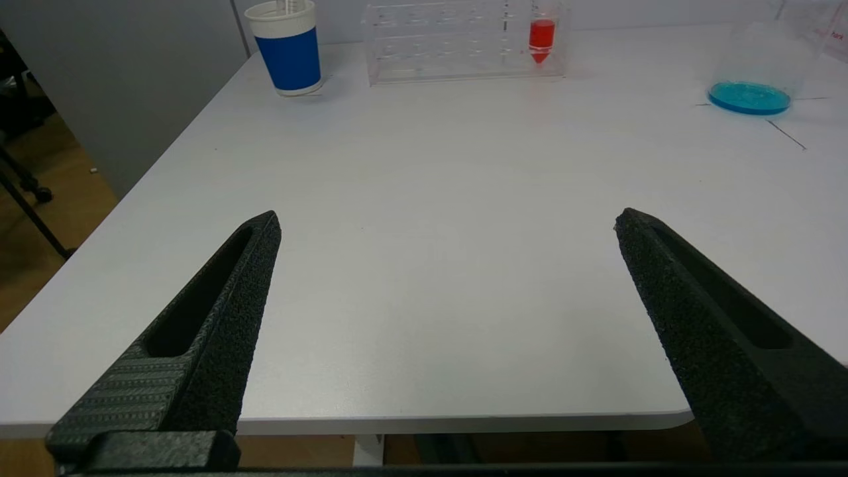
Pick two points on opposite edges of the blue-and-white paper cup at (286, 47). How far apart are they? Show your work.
True size: about 6.6 cm
Opposite edges: (260, 50), (316, 45)
Apparent size = sqrt((316 - 260)^2 + (50 - 45)^2) = 56 px
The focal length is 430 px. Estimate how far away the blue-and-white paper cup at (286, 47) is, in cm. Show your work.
Depth = focal length * true size / apparent size = 430 * 6.6 / 56 = 50.7 cm
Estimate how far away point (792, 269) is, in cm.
28.0
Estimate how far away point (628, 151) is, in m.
0.396
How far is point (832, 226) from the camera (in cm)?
30.7
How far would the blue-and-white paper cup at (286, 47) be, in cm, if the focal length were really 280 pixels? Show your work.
Depth = focal length * true size / apparent size = 280 * 6.6 / 56 = 33.0 cm
